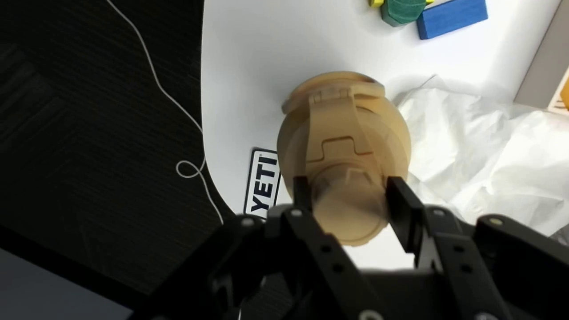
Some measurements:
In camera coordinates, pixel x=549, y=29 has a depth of 35.2 centimetres.
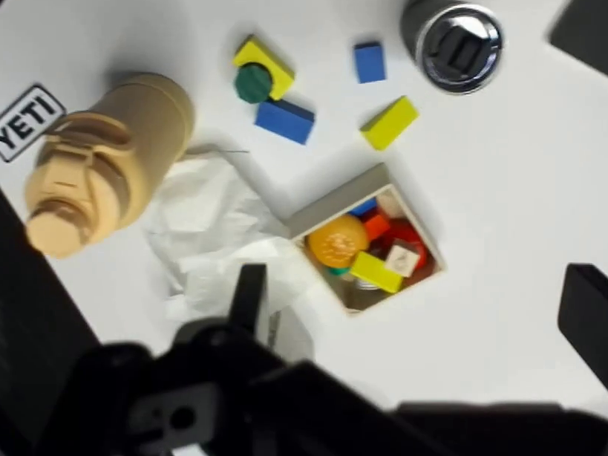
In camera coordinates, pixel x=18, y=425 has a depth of 195.9 centimetres.
